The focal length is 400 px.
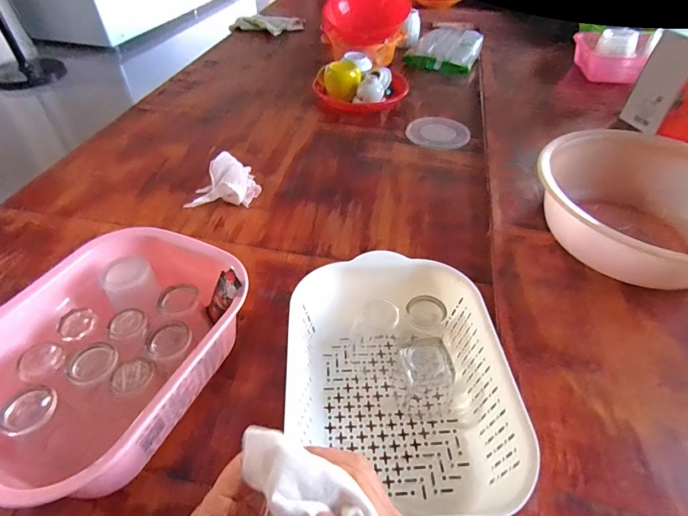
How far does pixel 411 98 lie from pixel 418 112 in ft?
0.226

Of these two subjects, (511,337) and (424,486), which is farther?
(511,337)

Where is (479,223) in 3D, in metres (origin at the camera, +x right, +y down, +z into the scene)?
(0.241, -0.061, 0.704)

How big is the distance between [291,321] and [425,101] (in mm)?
827

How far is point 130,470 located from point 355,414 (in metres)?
0.238

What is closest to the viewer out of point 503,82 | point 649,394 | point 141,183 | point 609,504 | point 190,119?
point 609,504

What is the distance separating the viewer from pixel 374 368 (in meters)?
0.510

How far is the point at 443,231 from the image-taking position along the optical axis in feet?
2.301

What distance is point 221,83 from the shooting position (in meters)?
1.161

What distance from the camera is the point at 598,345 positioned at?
20.14 inches

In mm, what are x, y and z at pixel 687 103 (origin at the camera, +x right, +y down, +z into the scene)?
(588, -264, 678)

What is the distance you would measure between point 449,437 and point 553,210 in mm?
388

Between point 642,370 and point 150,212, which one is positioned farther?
point 150,212

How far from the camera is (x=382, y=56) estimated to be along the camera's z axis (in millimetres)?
1209

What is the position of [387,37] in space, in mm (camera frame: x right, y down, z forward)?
(129, -649, 1166)

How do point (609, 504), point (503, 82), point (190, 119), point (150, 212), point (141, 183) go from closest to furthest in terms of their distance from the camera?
point (609, 504) → point (150, 212) → point (141, 183) → point (190, 119) → point (503, 82)

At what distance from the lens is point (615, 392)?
18.38 inches

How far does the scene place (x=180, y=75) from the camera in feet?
4.002

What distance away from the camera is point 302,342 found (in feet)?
1.502

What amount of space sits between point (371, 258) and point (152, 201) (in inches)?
19.54

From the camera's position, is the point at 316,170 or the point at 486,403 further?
the point at 316,170

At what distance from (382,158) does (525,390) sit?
0.557 meters

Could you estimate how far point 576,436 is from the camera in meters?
0.429
